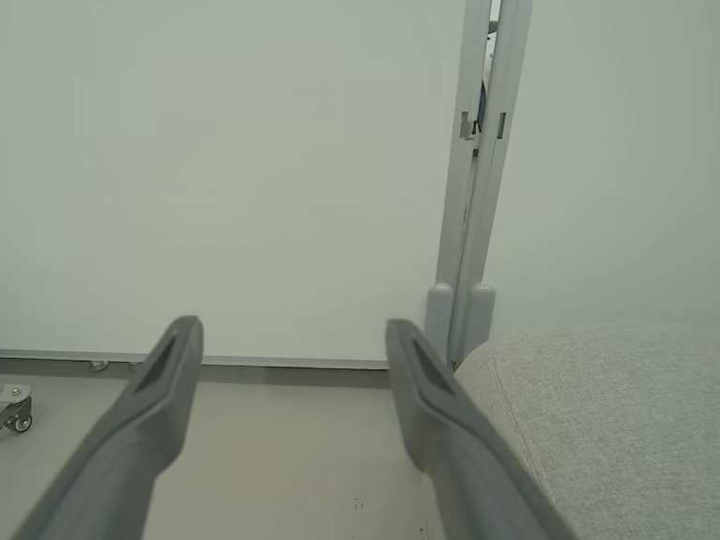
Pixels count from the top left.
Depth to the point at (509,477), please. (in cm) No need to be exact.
Around 7 cm.
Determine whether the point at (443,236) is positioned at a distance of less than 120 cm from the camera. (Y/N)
Y
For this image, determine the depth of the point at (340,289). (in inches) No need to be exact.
The camera is 31 in from the point at (340,289).
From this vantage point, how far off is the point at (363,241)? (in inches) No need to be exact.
Roughly 30 in from the viewpoint.
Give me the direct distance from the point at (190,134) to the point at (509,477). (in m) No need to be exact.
Just about 0.70 m.
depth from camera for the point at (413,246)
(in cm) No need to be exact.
Somewhere near 76 cm.
